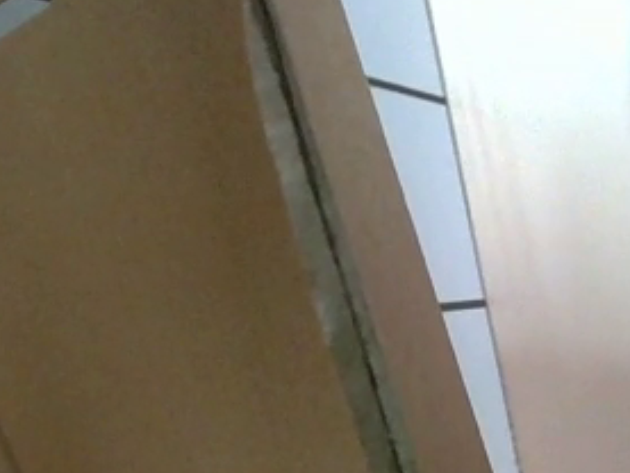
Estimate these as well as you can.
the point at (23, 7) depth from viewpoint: 19.4 centimeters.
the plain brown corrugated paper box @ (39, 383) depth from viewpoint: 21.7 centimeters.
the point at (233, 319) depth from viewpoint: 18.1 centimeters.
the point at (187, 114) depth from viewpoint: 17.8 centimeters.
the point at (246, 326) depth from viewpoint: 18.0 centimeters.
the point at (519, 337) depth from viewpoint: 41.0 centimeters.
